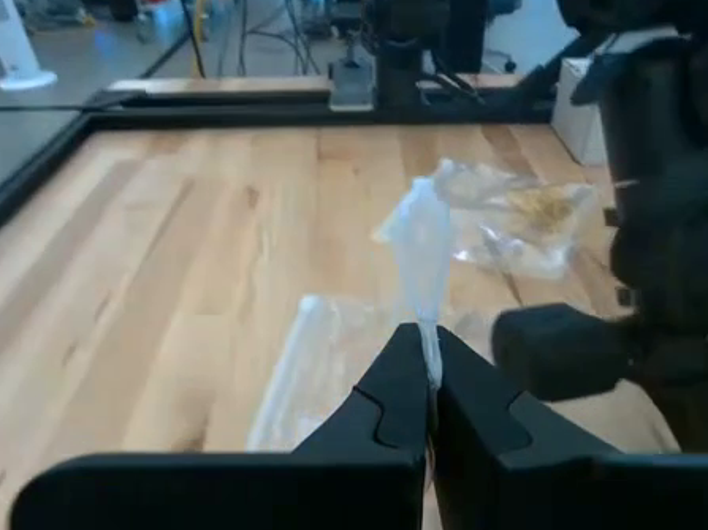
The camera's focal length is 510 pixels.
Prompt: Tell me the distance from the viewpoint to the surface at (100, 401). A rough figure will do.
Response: 312 millimetres.

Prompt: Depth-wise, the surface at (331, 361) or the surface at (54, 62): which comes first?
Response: The surface at (331, 361).

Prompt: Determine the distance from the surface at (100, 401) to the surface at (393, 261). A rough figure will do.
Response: 222 millimetres.

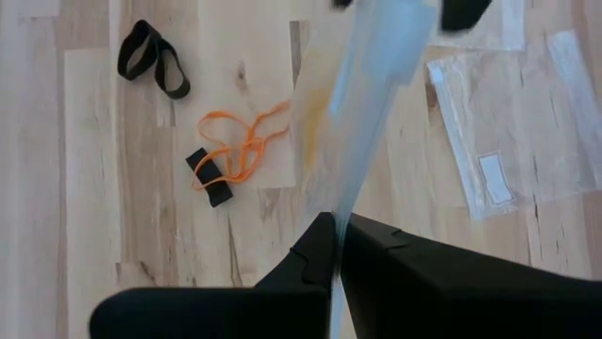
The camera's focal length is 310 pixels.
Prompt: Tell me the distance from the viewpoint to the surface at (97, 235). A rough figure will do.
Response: 280 millimetres.

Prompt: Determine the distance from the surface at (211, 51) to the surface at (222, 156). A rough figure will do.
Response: 105 millimetres.

